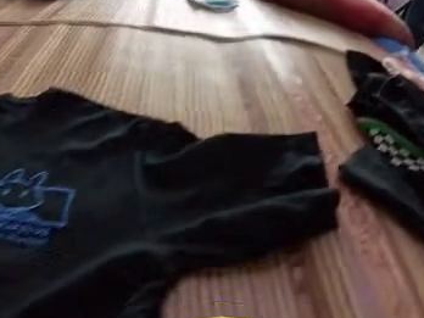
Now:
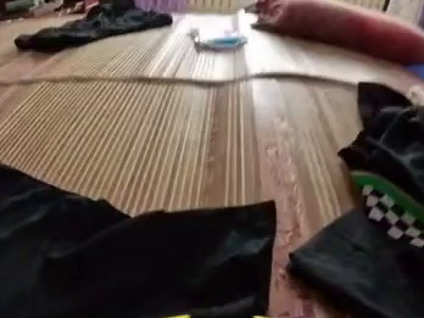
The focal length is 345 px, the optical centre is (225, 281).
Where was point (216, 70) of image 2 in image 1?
[219, 27]
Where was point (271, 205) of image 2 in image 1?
[313, 135]
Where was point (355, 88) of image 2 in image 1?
[343, 54]
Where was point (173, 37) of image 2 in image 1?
out of view
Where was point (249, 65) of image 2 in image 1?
[247, 25]
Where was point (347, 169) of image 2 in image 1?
[354, 116]
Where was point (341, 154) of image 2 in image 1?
[348, 104]
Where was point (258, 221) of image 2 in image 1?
[307, 145]
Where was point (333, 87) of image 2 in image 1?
[324, 51]
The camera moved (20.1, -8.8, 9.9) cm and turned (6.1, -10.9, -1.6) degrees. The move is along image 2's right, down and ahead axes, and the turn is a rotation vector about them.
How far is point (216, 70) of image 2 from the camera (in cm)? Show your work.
In image 1: (219, 27)
Lens distortion: too large to triangulate
Estimated depth ~ 83.3 cm
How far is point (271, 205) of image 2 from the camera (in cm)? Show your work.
In image 1: (313, 135)
Lens distortion: too large to triangulate
Estimated depth ~ 43.2 cm
